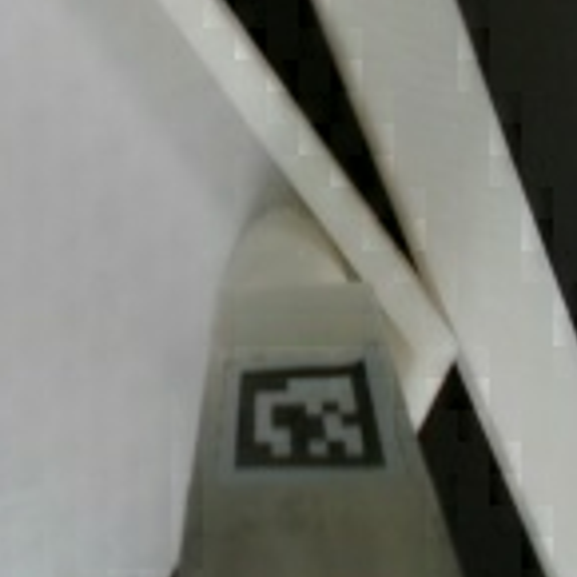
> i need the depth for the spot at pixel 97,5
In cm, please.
14.7
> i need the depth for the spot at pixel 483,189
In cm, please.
12.7
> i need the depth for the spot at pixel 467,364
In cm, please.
13.3
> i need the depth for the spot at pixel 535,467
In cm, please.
13.7
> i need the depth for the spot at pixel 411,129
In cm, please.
12.4
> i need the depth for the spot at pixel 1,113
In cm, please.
14.9
